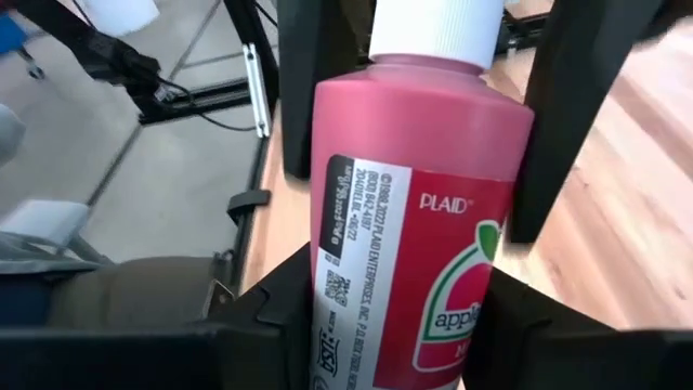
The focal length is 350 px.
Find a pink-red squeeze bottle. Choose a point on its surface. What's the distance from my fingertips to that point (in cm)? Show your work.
Where the fingertips would meet: at (380, 256), depth ≈ 10.9 cm
Pink-red squeeze bottle: at (419, 133), depth ≈ 6.2 cm
Forward = object depth - fingertip depth = 6.2 - 10.9 = -4.7 cm
Right of the fingertips ≈ 0.2 cm
Down from the fingertips ≈ -3.0 cm
Straight-line distance = sqrt(forward^2 + right^2 + down^2) = sqrt((-4.7)^2 + 0.2^2 + (-3.0)^2) = 5.6 cm
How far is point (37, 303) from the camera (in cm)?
57.8
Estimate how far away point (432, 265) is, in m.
0.068
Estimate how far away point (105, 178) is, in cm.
204.0
